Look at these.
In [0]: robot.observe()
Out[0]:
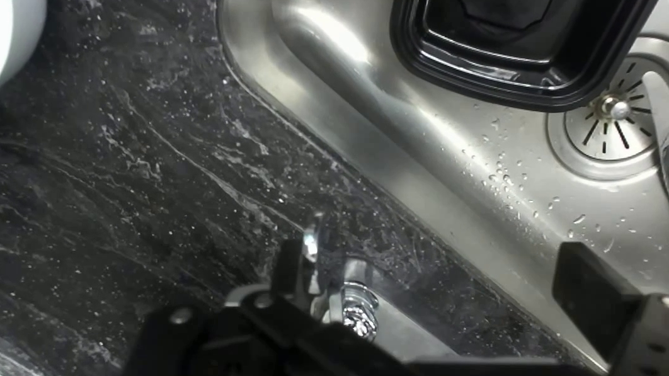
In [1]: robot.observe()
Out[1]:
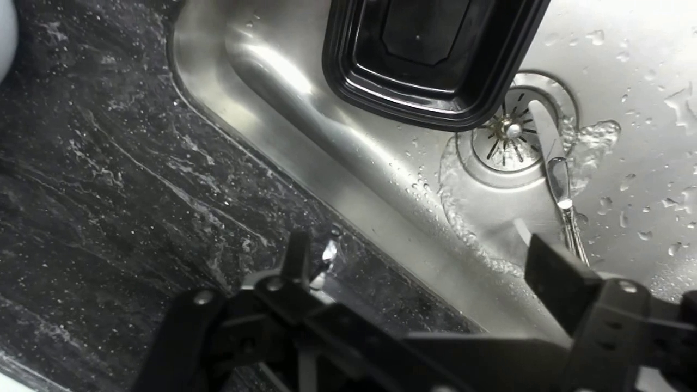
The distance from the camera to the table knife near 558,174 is 40.3 centimeters.
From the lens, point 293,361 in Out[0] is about 9.6 centimeters away.
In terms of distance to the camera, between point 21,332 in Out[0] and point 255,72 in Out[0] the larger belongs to point 255,72 in Out[0].
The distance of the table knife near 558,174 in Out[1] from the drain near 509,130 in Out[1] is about 6.7 centimeters.
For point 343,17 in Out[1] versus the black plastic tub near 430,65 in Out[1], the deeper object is the black plastic tub near 430,65 in Out[1].
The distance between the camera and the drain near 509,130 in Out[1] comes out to 40.0 centimeters.
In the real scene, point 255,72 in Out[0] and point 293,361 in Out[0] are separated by 18.1 centimeters, point to point.
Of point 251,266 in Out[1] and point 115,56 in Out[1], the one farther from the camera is point 251,266 in Out[1].
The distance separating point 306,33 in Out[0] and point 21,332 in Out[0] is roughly 23.9 centimeters.
